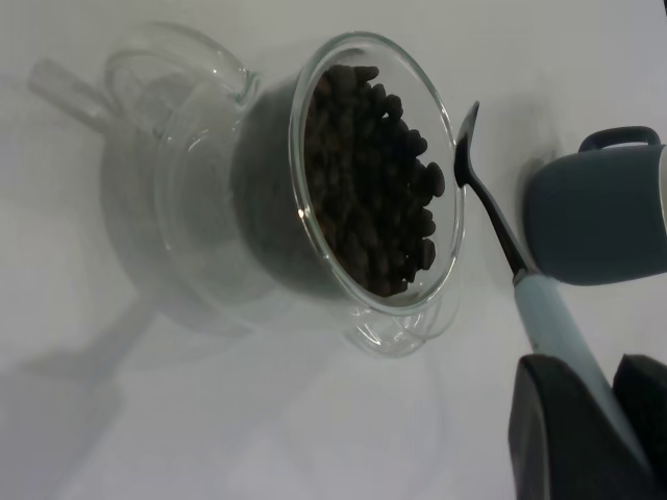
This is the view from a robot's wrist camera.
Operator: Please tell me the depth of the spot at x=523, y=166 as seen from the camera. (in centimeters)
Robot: 47.4 centimeters
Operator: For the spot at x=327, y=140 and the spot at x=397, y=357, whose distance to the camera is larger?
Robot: the spot at x=397, y=357
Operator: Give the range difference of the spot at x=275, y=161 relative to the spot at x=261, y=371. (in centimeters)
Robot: -8.1 centimeters
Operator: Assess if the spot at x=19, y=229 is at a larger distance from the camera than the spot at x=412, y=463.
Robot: nope
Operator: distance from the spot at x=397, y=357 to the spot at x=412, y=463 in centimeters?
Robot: 5.5 centimeters
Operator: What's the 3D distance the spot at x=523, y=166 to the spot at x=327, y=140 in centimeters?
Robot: 31.5 centimeters
